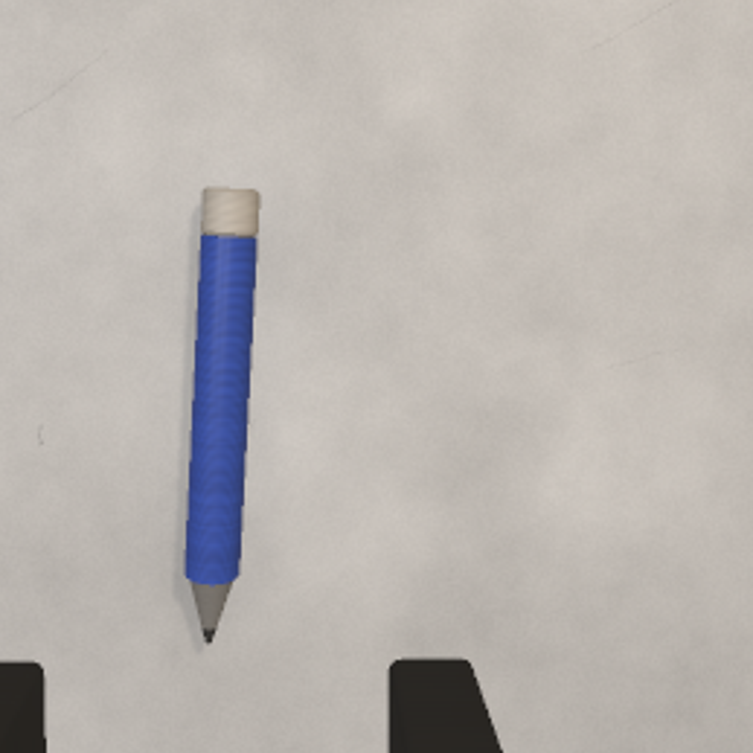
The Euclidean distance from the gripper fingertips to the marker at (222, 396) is 10.9 cm.
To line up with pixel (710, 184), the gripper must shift right.
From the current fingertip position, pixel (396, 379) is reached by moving 3.4 cm right, 1.6 cm up and 12.2 cm forward.
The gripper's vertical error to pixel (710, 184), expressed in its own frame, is 6.6 cm up.
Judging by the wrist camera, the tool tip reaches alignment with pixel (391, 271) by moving up.
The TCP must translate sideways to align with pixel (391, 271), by 3.2 cm right.
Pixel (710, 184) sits 22.1 cm from the camera.
